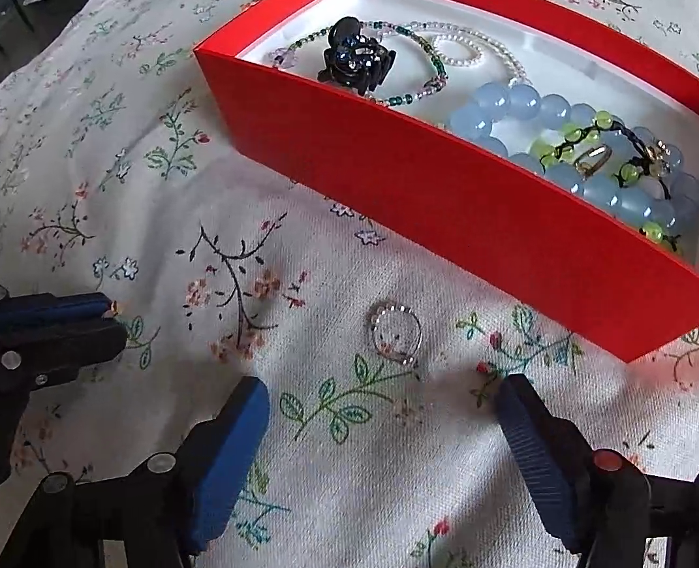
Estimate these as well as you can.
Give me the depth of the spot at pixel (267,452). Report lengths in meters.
0.116 meters
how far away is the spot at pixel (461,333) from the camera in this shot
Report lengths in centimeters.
12.1 centimeters
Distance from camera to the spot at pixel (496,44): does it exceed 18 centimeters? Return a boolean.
False
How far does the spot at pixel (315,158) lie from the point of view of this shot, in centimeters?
13.0 centimeters
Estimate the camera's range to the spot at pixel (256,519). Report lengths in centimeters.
10.8 centimeters
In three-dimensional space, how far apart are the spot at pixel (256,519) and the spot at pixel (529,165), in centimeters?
13.0 centimeters
